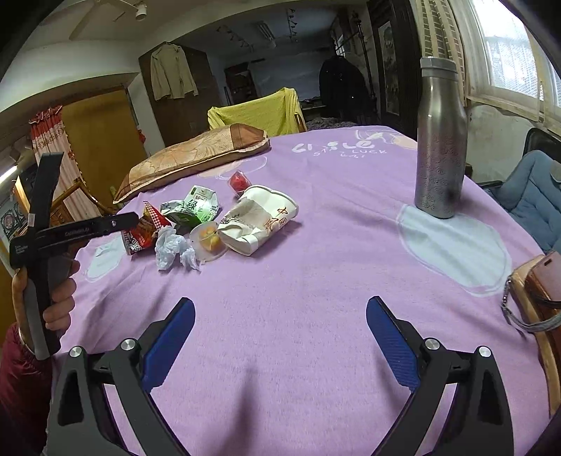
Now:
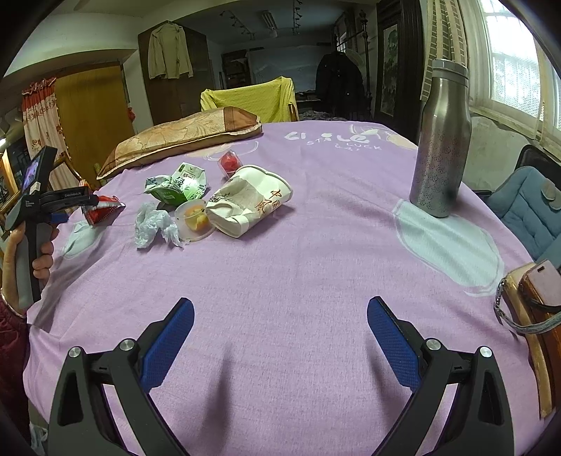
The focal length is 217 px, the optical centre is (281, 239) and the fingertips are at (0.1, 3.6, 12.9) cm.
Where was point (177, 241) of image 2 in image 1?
[194, 264]
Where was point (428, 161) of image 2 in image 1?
[427, 163]
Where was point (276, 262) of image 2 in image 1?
[285, 276]
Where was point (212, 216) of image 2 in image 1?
[224, 237]
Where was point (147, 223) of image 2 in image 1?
[166, 248]
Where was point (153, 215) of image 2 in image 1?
[171, 240]
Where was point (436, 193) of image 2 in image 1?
[438, 194]
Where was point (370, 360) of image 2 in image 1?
[372, 365]
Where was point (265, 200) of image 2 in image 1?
[272, 218]
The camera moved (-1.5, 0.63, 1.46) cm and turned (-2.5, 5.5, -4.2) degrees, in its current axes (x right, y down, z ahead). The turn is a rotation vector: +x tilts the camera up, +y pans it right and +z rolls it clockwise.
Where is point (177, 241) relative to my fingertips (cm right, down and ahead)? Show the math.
Same point in image 1: (194, 264)
Lens distortion: small
Without the rotation = (194, 264) rotated by (2.5, -5.5, 4.2) degrees = (168, 248)
Parallax in x = 168 - 177 = -9 px, too small to triangulate
Depth: about 23.1 cm
Right of the camera: about -12.1 cm
Down from the camera: about 0.2 cm
Offset = (right, down, depth) - fingertips = (-12.1, 0.2, 23.1) - (0.1, 3.6, 12.9) = (-12.2, -3.4, 10.2) cm
Would closing now pinch that exact spot? no
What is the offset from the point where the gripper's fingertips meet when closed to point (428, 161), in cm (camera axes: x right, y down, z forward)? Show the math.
Same point in image 1: (427, 163)
Lens distortion: noticeable, but triangulation still works here
Without the rotation = (427, 163) rotated by (2.5, -5.5, 4.2) degrees = (406, 167)
Parallax in x = 406 - 428 = -22 px
Pixels from centre = 406 - 281 = 125 px
Depth = (focal length * move right - pixels from centre * move ahead) / parallax = (217 * (-1.5) - 125 * 1.46) / (-22) = (-325.5 - 182.5) / (-22) = -508 / (-22) = 23.1 cm
Right of the camera: about 20.0 cm
Down from the camera: about -10.6 cm
Offset = (right, down, depth) - fingertips = (20.0, -10.6, 23.1) - (0.1, 3.6, 12.9) = (19.9, -14.2, 10.2) cm
Would closing now pinch that exact spot? no
